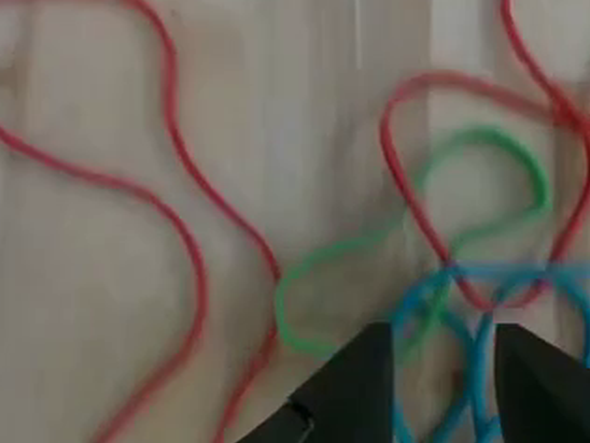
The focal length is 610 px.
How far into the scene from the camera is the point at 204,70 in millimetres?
142

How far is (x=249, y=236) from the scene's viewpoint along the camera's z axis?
0.452 ft

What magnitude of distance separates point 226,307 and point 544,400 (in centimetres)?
7.6

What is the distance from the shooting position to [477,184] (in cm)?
14.0

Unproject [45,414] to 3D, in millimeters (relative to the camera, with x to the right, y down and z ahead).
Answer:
(-50, 40, 133)

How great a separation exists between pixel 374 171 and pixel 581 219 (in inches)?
2.03

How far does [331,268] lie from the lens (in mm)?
137

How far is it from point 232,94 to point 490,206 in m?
0.064

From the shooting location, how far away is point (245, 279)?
13.6 centimetres

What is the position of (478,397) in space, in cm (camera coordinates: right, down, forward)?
(4.2, 4.0, 13.2)

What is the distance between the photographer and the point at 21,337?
0.135m

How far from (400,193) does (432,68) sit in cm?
3.1

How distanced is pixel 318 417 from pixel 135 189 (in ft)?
0.274

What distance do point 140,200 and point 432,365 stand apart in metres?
0.074

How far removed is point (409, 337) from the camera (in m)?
0.135

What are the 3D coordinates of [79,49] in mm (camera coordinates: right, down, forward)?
(-45, -37, 143)

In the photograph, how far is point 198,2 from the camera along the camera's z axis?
0.473 ft

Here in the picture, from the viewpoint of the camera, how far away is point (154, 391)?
0.437 feet
